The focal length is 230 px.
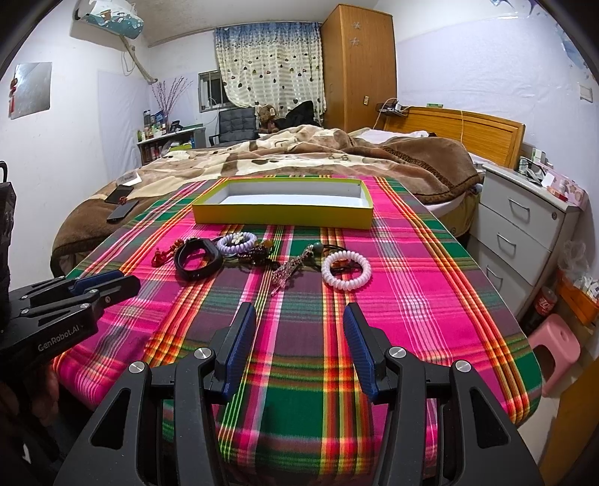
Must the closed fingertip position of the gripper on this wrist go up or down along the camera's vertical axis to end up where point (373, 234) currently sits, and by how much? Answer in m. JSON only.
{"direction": "up", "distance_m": 0.060}

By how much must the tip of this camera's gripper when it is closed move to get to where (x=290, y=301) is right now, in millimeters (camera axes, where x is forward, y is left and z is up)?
(78, 8, -10)

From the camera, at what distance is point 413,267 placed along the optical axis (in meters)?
0.243

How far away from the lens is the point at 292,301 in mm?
208

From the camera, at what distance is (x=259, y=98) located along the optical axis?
2306mm

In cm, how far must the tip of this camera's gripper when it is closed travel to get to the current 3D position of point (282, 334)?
5.7

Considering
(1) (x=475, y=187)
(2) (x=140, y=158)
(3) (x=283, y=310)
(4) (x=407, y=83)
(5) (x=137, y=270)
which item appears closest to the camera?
(3) (x=283, y=310)

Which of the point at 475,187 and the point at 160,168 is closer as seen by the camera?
the point at 475,187

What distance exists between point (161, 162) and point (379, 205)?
1.333 meters

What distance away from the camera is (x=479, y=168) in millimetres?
743

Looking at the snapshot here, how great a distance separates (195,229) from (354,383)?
0.312 meters

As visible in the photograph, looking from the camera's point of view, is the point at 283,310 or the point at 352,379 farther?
the point at 283,310

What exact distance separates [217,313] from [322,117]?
9.374 feet

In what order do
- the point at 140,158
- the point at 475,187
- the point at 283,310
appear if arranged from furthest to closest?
1. the point at 140,158
2. the point at 475,187
3. the point at 283,310

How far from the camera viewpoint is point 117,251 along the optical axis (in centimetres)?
28.9

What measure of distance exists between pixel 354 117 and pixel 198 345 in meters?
2.255

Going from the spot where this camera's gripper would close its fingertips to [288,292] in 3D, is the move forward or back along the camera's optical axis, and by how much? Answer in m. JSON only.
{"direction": "forward", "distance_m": 0.088}

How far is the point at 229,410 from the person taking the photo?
0.118 m

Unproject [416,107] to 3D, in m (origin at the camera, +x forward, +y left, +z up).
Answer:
(1.429, -0.971, 1.170)

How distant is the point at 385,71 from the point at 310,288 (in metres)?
2.420

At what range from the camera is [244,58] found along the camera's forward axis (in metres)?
1.987

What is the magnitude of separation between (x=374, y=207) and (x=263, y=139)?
139.7 centimetres

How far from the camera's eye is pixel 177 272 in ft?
0.808

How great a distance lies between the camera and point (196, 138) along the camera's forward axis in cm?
217.5

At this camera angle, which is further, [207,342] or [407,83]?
[407,83]

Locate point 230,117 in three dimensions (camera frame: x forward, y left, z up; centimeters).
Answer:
(230.6, 78.9, 156.7)

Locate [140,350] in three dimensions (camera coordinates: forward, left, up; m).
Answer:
(0.151, 0.136, -0.086)
